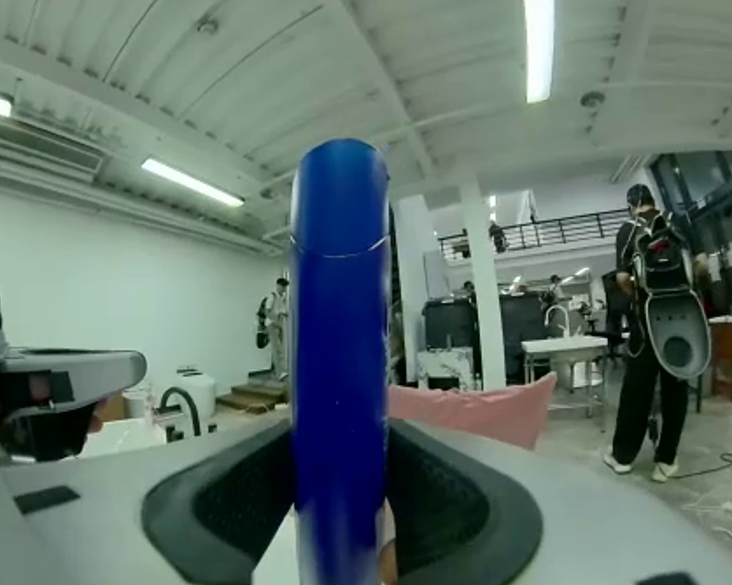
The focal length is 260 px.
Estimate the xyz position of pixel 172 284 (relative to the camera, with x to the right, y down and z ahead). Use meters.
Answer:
(-2.626, -0.097, 3.052)

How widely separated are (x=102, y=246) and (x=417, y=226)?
431.4 cm

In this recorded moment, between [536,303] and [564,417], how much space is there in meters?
1.297

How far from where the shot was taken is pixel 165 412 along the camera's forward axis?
2.708 meters

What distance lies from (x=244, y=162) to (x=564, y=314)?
3.577m

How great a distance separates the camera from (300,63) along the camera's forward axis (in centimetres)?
147.6

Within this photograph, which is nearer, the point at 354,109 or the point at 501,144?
the point at 354,109

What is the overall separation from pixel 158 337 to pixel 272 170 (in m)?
2.566

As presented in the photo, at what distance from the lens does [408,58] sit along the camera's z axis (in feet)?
4.933

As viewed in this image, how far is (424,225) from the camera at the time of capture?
14.667 ft

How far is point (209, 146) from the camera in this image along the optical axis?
2.030m

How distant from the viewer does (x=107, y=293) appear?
88.69 inches

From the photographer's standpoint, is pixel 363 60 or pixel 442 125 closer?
pixel 363 60

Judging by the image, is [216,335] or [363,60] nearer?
[363,60]

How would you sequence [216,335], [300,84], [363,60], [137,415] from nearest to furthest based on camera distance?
1. [363,60]
2. [300,84]
3. [137,415]
4. [216,335]

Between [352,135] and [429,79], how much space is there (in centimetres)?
90.8

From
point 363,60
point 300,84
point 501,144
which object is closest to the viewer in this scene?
point 363,60

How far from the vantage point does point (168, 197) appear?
112.84 inches

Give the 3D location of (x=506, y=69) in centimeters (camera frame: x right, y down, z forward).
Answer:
(112.3, -171.1, 153.8)

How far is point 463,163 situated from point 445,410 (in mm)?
2818

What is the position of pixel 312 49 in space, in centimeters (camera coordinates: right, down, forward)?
(-33.7, -165.2, 137.5)

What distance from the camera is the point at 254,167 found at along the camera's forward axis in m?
2.559

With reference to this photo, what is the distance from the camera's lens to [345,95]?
1830mm
